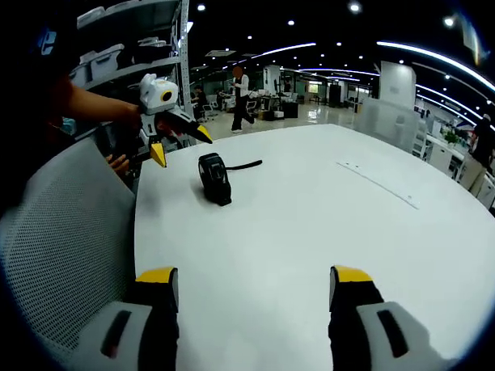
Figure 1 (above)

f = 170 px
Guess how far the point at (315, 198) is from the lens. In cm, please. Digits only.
34.0

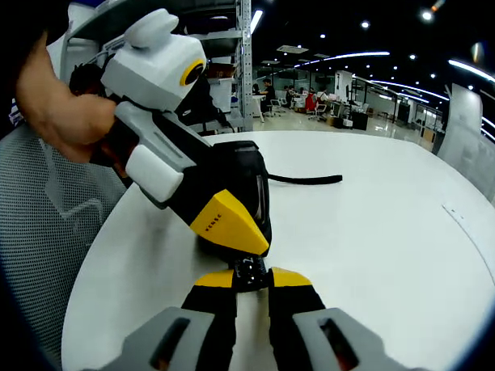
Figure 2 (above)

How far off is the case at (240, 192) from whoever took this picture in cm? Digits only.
11.4

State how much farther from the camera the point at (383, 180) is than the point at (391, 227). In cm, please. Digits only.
9.4

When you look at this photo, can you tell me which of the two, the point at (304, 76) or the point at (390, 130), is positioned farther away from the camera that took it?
point at (304, 76)

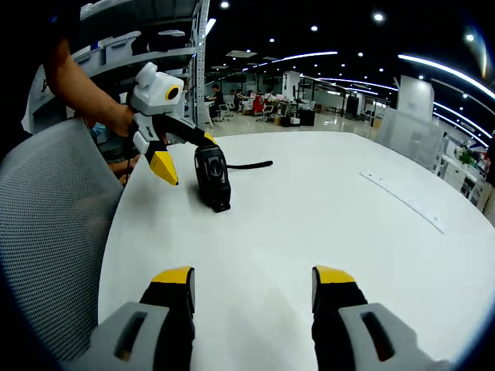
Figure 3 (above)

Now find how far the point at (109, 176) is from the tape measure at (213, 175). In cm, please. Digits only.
25.7

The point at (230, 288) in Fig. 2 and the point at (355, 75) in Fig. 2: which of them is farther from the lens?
point at (355, 75) in Fig. 2

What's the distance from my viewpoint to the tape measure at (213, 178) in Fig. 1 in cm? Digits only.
32.4

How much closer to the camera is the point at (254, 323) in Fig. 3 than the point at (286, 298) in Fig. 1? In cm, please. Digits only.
5.2

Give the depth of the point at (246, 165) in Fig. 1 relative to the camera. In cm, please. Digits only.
47.4

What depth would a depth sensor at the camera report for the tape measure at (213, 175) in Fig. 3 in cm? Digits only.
25.5

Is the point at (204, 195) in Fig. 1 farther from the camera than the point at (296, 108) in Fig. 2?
nope

